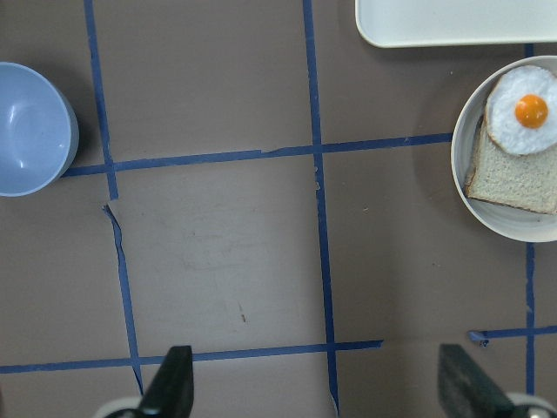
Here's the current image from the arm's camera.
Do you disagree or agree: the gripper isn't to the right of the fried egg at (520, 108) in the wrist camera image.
agree
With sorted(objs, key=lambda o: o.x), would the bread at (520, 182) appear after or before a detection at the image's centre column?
after
